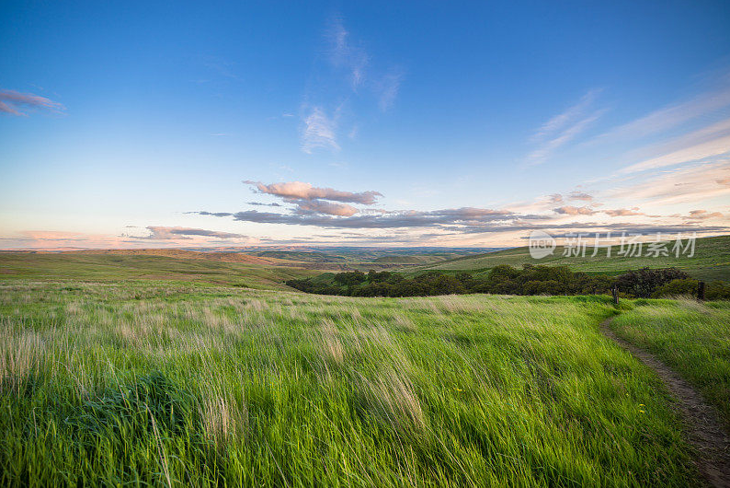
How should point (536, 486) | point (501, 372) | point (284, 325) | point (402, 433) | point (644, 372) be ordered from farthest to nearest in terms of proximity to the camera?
point (284, 325), point (644, 372), point (501, 372), point (402, 433), point (536, 486)

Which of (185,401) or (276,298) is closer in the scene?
(185,401)

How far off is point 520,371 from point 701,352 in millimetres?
5051

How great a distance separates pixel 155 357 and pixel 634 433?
5606mm

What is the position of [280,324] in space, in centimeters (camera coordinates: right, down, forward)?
(-219, 213, 695)

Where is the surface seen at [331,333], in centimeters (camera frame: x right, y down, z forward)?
(-67, 183, 535)

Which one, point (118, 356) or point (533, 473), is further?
point (118, 356)

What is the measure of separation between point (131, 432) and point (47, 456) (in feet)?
1.37

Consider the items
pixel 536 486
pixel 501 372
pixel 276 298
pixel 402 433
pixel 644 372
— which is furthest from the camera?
pixel 276 298

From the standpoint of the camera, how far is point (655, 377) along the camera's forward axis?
14.5ft

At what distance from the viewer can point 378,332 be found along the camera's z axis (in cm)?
521

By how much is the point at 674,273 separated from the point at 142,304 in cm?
5261

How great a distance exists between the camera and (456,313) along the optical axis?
8877 millimetres

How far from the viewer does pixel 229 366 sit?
338 centimetres

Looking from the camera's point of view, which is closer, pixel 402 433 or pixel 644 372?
pixel 402 433

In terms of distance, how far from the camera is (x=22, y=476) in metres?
1.64

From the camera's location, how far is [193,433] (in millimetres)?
2053

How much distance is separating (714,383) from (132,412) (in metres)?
7.88

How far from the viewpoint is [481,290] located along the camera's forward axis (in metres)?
49.8

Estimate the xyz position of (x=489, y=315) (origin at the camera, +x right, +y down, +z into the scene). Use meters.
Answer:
(3.90, 2.27, 8.35)

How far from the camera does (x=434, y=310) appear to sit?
9.64 meters

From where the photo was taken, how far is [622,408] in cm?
285

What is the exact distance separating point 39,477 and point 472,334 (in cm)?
566
